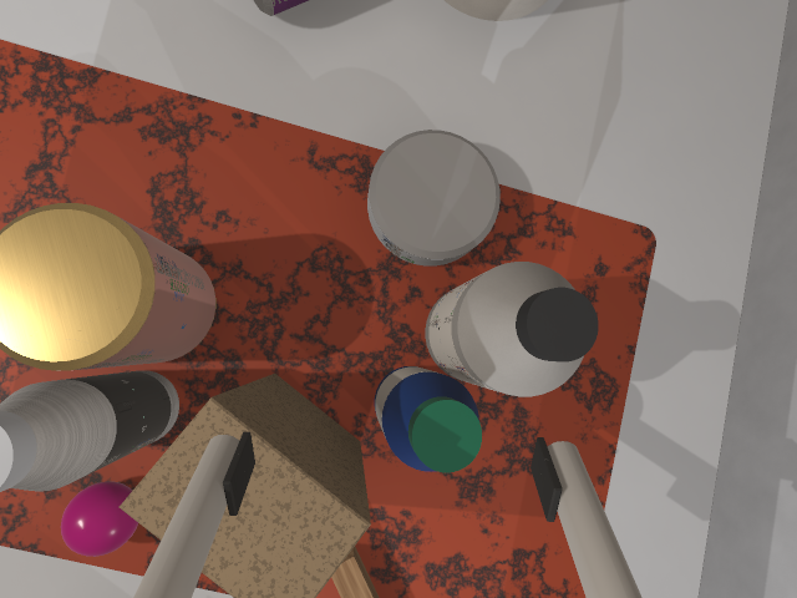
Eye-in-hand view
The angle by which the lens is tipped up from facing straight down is 8 deg.
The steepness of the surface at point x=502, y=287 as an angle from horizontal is 55 deg.
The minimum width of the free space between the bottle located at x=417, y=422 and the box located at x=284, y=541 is 18 millimetres.
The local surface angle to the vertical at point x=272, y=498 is 90 deg.
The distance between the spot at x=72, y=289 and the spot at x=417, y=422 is 158 millimetres.
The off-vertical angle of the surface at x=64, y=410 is 20 deg.
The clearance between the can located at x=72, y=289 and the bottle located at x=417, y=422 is 115 millimetres.
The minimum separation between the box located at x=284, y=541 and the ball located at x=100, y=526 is 60 millimetres.
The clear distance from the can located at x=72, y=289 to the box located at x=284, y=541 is 49 millimetres.
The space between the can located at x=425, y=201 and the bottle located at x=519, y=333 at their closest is 18 millimetres.
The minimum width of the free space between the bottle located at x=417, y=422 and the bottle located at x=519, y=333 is 6 millimetres.
